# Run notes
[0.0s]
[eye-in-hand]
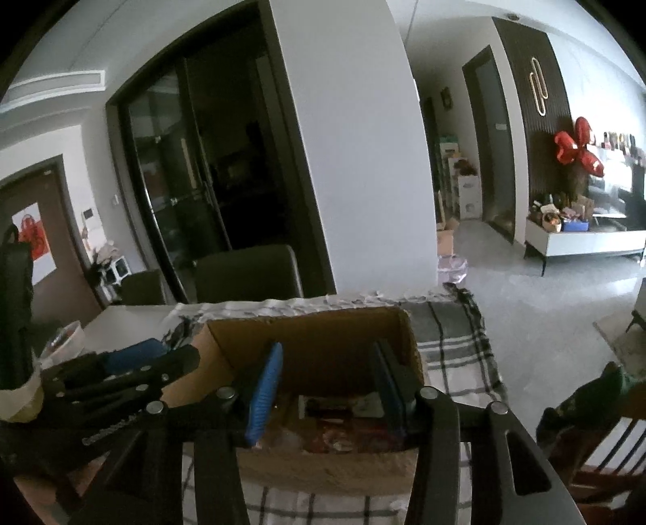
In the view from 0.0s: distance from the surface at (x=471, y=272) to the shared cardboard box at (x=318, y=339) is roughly 199 cm
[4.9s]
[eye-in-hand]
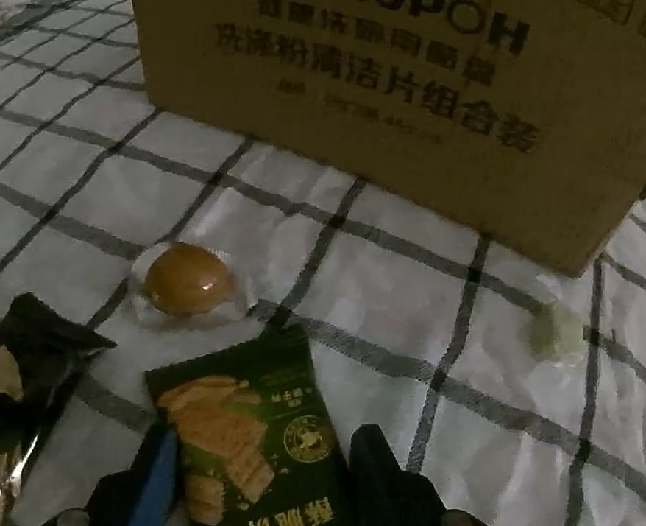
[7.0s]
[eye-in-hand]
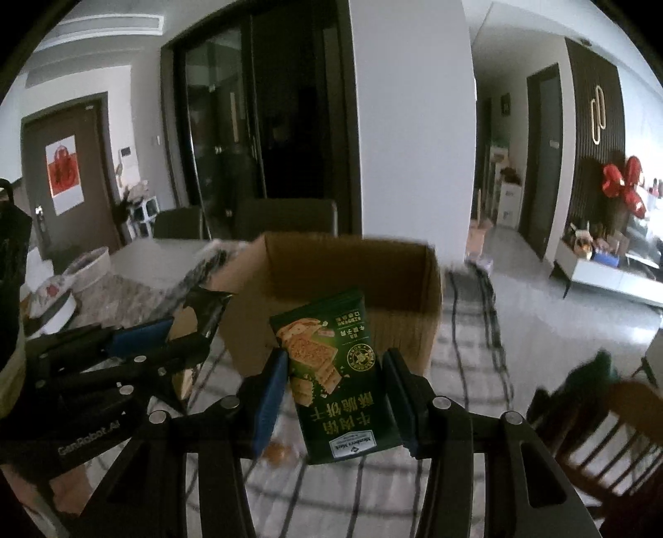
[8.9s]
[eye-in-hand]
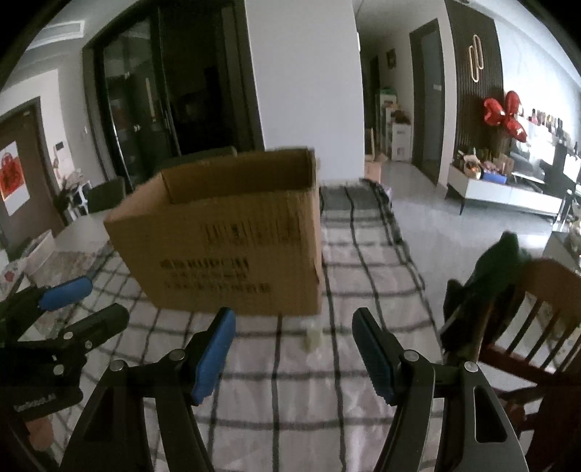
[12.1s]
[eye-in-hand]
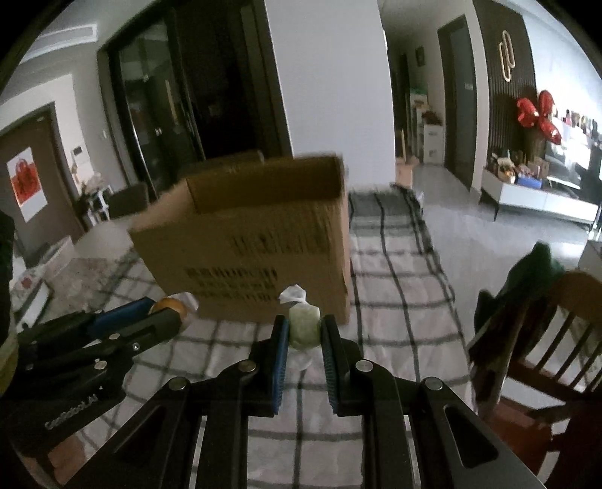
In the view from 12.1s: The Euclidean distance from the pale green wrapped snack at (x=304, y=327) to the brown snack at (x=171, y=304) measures 9 cm.
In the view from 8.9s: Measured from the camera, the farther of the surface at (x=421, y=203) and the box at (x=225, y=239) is the surface at (x=421, y=203).
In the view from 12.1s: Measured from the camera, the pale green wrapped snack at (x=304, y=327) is 12 cm away.
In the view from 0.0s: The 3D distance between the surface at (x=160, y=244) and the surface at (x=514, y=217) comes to 341 cm.
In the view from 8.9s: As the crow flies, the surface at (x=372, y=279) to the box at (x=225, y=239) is 20 cm.
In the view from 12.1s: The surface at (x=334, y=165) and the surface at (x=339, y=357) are 25 cm apart.
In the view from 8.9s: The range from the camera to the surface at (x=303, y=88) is 102 cm.
